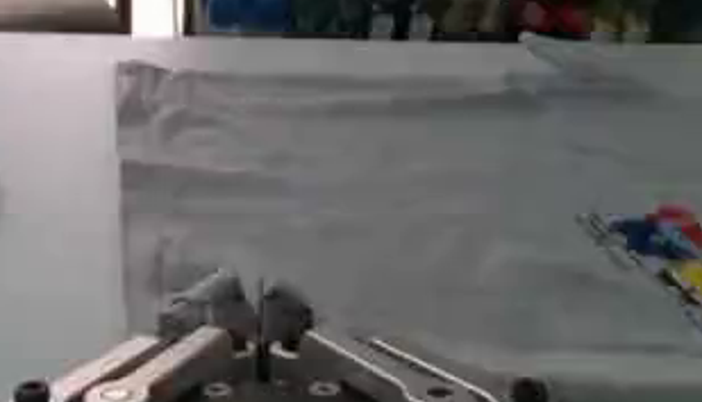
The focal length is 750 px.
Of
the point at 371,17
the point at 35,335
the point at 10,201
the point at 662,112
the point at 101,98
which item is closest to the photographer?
the point at 35,335

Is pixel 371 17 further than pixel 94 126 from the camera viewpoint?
Yes

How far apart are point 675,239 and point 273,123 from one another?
0.237 meters

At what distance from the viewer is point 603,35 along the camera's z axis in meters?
1.521

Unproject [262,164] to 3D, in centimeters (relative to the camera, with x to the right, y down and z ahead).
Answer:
(-5.4, -2.2, 44.4)

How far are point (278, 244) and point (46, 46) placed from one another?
0.261 meters

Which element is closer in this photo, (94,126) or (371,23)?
(94,126)

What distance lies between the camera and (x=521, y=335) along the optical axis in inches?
14.57

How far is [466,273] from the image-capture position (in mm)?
397

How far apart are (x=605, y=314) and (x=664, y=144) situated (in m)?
0.194

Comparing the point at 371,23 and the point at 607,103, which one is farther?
the point at 371,23

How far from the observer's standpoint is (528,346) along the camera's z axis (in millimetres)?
364

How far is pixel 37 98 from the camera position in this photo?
460 mm

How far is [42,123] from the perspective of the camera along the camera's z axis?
1.444 ft

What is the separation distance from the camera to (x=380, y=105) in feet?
1.713

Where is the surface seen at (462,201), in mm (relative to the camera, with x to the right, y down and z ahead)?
(61, -1, 448)

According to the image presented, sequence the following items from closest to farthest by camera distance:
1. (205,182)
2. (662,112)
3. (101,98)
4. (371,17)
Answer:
(205,182)
(101,98)
(662,112)
(371,17)

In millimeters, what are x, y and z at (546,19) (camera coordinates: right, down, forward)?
(357, -343, 1466)

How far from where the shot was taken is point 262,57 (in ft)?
1.821

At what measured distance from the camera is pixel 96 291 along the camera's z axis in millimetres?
339

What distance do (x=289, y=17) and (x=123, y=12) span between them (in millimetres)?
303

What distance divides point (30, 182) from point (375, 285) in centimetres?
19.4

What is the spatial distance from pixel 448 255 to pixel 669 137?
0.737ft
